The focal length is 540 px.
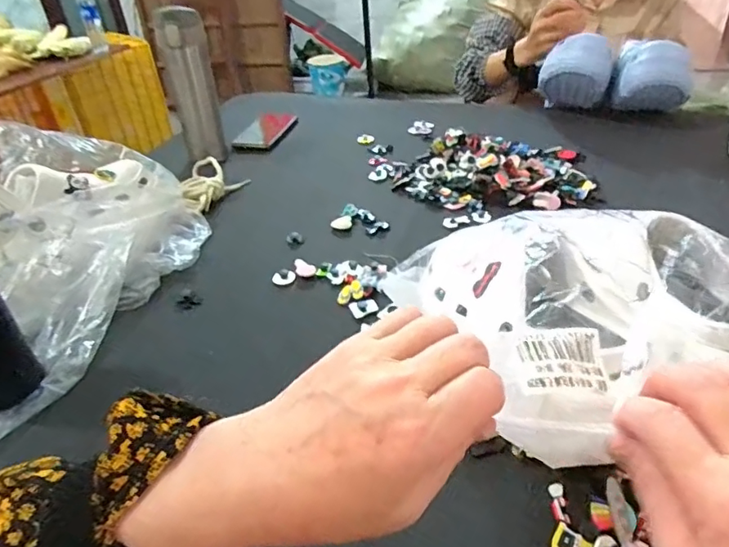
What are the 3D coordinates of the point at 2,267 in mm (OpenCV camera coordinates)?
(-353, -6, 545)

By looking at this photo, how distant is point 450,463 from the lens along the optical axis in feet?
0.746

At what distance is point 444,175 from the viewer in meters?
0.776

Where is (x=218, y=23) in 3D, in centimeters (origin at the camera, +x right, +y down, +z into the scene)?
(-68.4, -117.5, 256.3)

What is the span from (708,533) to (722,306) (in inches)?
7.71

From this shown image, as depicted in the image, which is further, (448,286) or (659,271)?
(448,286)

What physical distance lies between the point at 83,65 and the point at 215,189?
1.785 metres

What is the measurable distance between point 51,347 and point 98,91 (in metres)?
2.149

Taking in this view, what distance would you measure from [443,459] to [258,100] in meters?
0.968

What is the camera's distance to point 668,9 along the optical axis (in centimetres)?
114.5

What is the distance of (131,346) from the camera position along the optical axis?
1.746 feet

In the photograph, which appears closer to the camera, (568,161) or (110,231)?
(110,231)

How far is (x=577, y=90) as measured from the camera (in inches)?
36.83

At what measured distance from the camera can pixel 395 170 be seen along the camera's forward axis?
807 mm

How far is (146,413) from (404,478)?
0.116 meters

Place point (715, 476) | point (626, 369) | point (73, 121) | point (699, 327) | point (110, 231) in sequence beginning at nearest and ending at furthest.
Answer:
point (715, 476) < point (626, 369) < point (699, 327) < point (110, 231) < point (73, 121)

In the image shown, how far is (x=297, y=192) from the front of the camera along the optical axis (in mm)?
787

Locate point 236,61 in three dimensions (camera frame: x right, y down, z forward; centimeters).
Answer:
(-63.9, -106.0, 273.1)

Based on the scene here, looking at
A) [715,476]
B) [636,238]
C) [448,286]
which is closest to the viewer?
[715,476]

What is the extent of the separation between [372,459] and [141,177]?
58.2 centimetres

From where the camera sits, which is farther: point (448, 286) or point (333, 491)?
point (448, 286)

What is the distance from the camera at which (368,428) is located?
0.208 m

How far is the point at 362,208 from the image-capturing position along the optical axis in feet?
2.396
